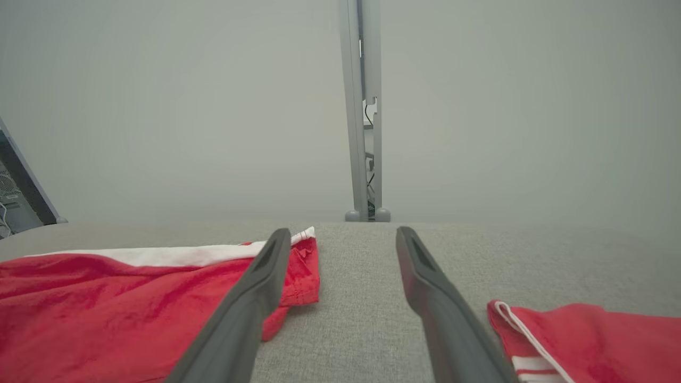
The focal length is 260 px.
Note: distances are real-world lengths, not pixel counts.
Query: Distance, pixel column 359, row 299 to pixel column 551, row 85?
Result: 56.0 cm.
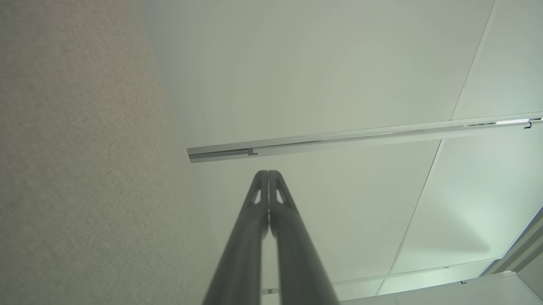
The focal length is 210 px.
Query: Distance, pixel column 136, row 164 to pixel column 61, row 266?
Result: 12.2 cm.
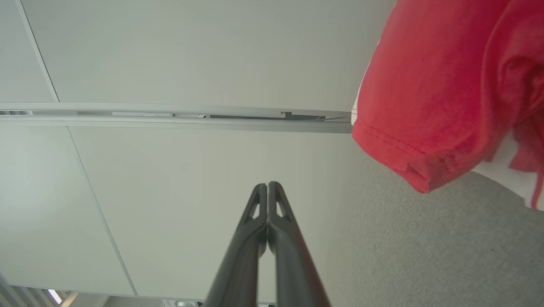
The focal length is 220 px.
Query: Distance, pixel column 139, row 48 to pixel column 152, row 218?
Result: 64.2 cm.
